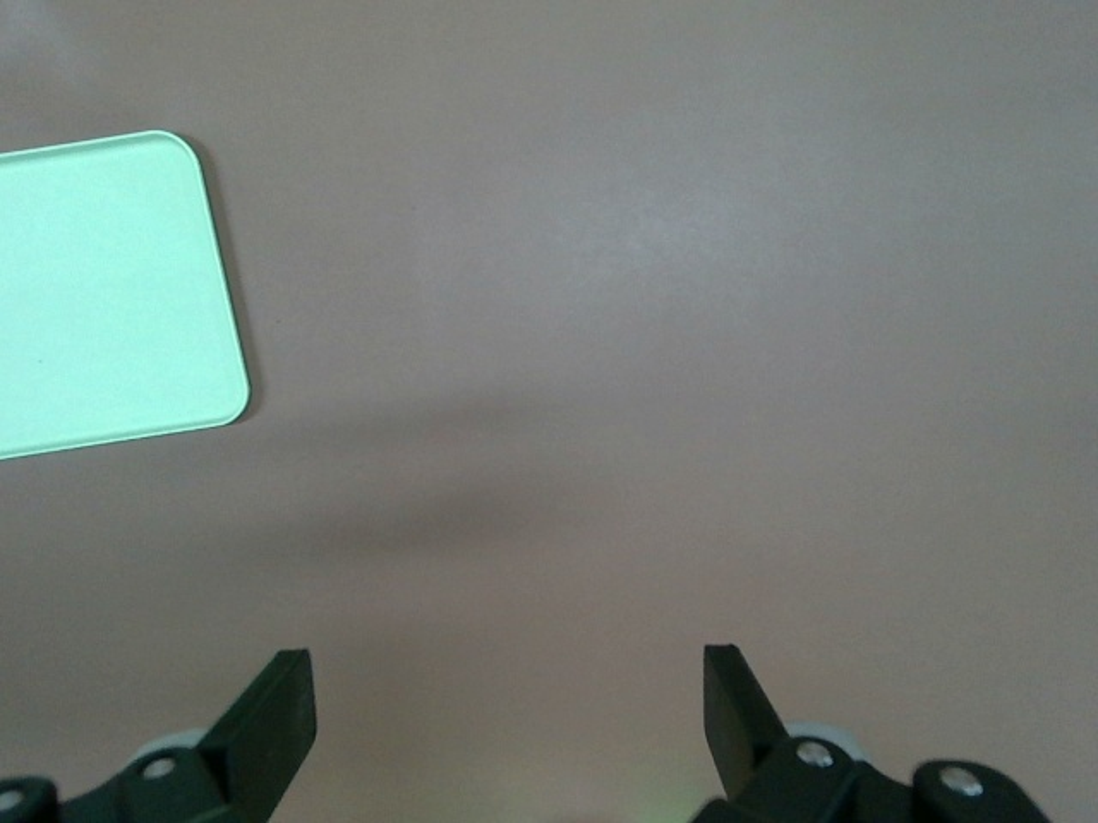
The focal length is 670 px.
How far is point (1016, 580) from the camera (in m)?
0.643
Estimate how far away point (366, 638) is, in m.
0.655
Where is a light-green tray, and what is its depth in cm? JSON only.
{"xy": [120, 343], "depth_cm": 61.0}
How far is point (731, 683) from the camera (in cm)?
12.8
